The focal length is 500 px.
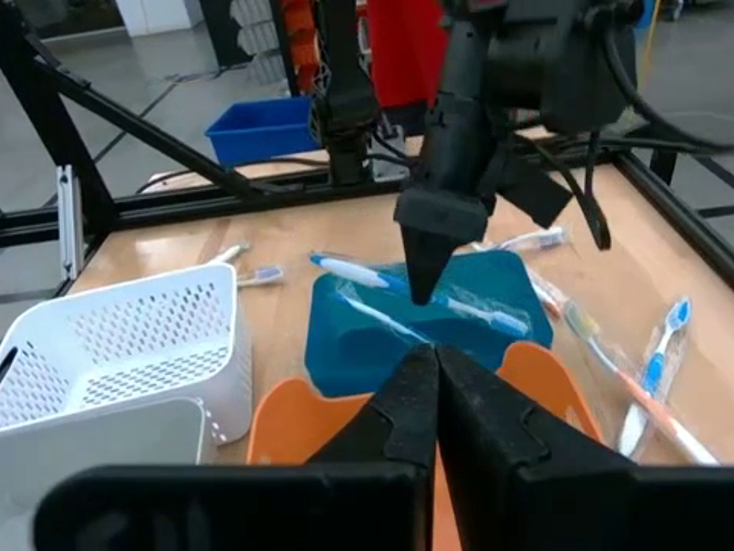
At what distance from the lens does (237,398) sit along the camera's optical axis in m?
0.384

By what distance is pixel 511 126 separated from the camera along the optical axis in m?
0.328

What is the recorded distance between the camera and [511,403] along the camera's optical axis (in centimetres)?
7.3

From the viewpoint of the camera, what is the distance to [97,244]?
2.320 feet

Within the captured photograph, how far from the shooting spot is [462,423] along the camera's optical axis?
2.99 inches

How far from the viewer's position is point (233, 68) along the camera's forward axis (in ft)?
14.052

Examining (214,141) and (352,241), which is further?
(214,141)

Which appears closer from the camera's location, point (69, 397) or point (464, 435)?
point (464, 435)

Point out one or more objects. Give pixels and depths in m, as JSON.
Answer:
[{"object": "orange tray", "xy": [534, 375], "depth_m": 0.331}]

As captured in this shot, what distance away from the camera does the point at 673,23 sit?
4.149 m

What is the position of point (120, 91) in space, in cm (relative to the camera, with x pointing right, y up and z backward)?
(-194.6, 145.4, -396.5)

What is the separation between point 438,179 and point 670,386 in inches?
9.66

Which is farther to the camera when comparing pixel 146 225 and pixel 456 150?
pixel 146 225

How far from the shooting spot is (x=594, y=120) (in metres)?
0.277

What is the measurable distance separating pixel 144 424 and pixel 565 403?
0.283m

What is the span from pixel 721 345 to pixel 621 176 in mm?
308

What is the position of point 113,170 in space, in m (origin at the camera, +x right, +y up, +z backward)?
(-1.508, 0.625, -3.001)

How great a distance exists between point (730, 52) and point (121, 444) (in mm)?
4401
